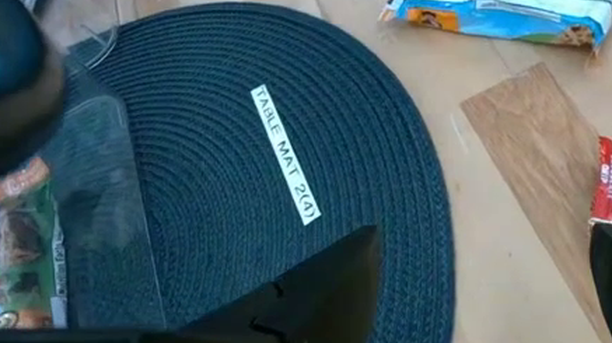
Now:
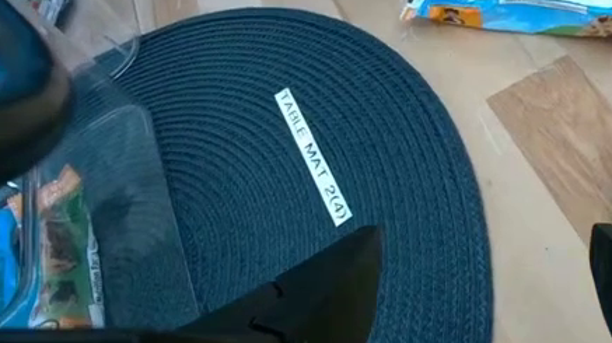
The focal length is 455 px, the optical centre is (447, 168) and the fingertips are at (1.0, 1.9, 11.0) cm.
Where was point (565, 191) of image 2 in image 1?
[531, 197]
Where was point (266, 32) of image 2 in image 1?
[246, 28]
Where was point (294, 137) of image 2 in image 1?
[268, 135]
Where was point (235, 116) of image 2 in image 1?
[211, 111]
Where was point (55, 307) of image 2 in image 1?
[14, 298]
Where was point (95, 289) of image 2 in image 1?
[58, 280]
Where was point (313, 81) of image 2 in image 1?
[289, 79]
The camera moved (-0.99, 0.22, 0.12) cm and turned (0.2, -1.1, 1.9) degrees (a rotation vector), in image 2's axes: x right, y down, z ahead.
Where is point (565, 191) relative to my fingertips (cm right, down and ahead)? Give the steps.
Same point in image 1: (531, 197)
Lens distortion: small
Without the rotation = (531, 197) rotated by (-0.2, 1.1, -1.9) degrees = (541, 196)
Parallax in x = 541 - 565 = -24 px
Pixels from centre = 541 - 447 = 94 px
Depth = (focal length · move right - pixels from centre · move ahead) / parallax = (455 · (-0.99) - 94 · 0.12) / (-24) = (-450.45 - 11.28) / (-24) = -461.73 / (-24) = 19.2 cm
Right of the camera = (x - centre x) · depth / focal length = (565 - 447) · 19.2 / 455 = 5.0 cm
Down from the camera = (y - centre y) · depth / focal length = (191 - 168) · 19.2 / 455 = 1.0 cm
Offset = (right, down, depth) - fingertips = (5.0, 1.0, 19.2) - (1.0, 1.9, 11.0) = (4.0, -0.9, 8.2) cm
Between the fingers? no
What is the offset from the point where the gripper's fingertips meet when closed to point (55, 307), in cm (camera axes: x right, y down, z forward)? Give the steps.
Same point in image 1: (14, 298)
Lens distortion: small
Without the rotation = (14, 298) rotated by (-0.2, 1.1, -1.9) degrees = (34, 311)
Parallax in x = 34 - 55 = -21 px
Pixels from centre = 34 - 447 = -413 px
Depth = (focal length · move right - pixels from centre · move ahead) / parallax = (455 · (-0.99) - (-413) · 0.12) / (-21) = (-450.45 - (-49.56)) / (-21) = -400.89 / (-21) = 19.1 cm
Right of the camera ≈ -16.7 cm
Down from the camera ≈ 5.9 cm
Offset = (right, down, depth) - fingertips = (-16.7, 5.9, 19.1) - (1.0, 1.9, 11.0) = (-17.7, 4.0, 8.1) cm
Between the fingers? no
